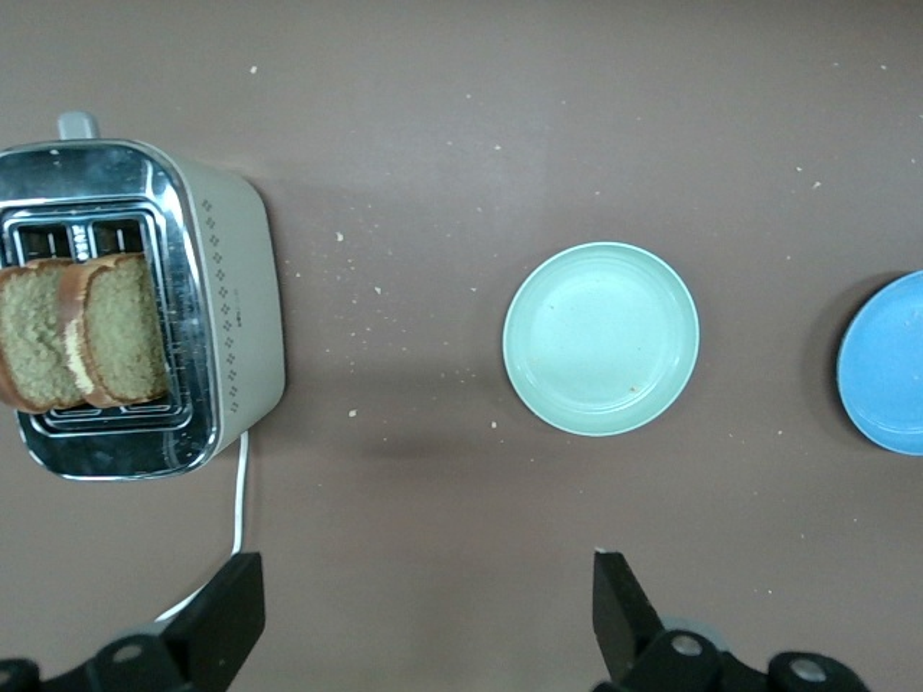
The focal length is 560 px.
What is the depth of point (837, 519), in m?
0.62
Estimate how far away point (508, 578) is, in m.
0.63
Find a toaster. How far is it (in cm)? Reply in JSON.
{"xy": [84, 195], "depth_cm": 38.3}
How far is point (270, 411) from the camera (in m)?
0.60
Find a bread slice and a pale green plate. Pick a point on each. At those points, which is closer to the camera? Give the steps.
Bread slice: at (110, 325), depth ≈ 37.5 cm
Pale green plate: at (600, 330), depth ≈ 57.9 cm
Compare the depths: 37.5 < 57.9
Closer: bread slice
